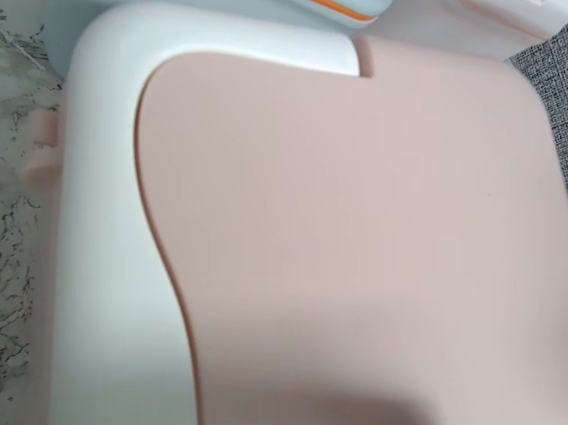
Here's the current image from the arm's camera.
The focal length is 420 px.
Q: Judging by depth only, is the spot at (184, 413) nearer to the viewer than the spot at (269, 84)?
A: yes
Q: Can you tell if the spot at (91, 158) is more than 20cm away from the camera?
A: no
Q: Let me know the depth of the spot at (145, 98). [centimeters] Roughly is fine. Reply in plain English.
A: That's 8cm.
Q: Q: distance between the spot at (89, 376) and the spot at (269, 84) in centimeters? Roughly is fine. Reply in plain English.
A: ~7cm
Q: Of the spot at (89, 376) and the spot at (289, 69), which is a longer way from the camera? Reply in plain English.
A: The spot at (289, 69), by depth.
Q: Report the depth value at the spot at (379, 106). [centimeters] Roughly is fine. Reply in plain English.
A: Looks like 11cm.
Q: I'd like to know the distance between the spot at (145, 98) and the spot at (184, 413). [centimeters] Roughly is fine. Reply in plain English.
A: About 6cm apart.
